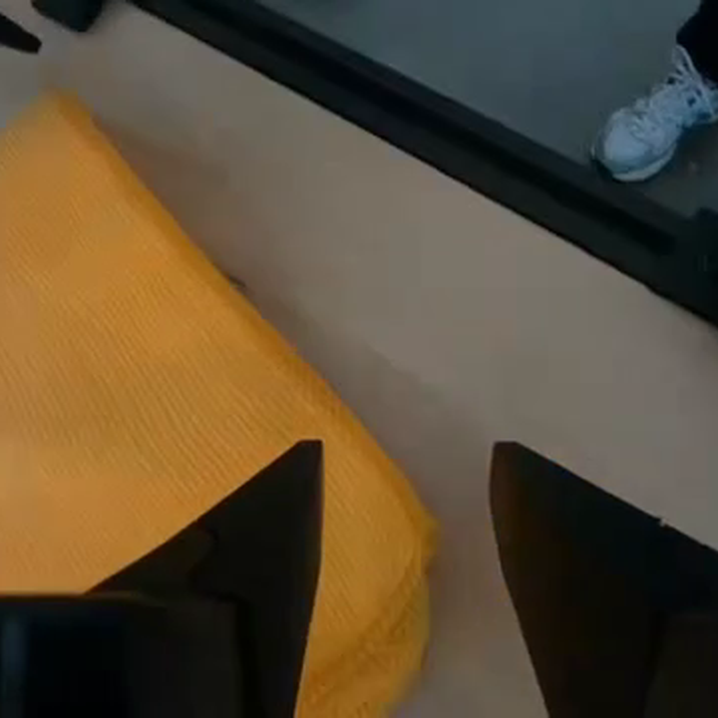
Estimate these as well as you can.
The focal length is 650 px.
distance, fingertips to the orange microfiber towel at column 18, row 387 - 11.9 centimetres
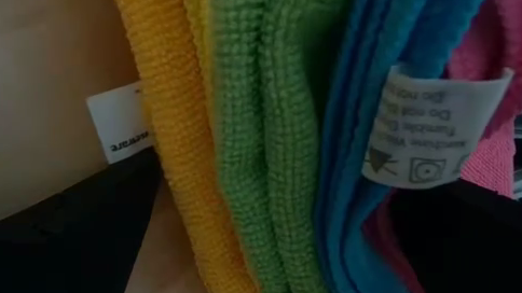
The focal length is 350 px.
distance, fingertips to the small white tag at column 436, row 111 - 5.7 centimetres
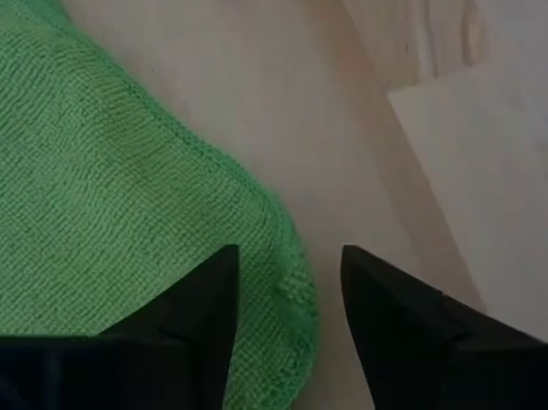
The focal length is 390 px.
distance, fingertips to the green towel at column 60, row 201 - 7.7 centimetres
